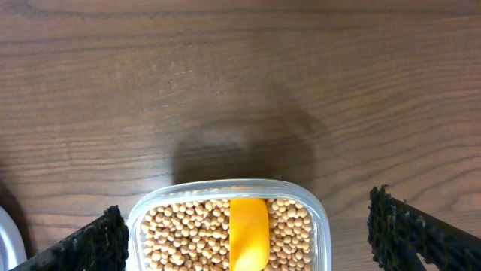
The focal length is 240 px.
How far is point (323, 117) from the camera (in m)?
0.243
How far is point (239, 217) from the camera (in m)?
0.189
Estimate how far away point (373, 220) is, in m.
0.088
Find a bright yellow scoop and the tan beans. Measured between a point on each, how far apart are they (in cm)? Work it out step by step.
Bright yellow scoop: at (248, 229), depth ≈ 18.5 cm
Tan beans: at (181, 233), depth ≈ 20.0 cm
Offset in the image plane ≈ 5.5 cm
Depth offset = 20.0 - 18.5 = 1.5 cm
Distance = sqrt(offset in the image plane^2 + depth offset^2) = sqrt(5.5^2 + 1.5^2) = 5.7 cm
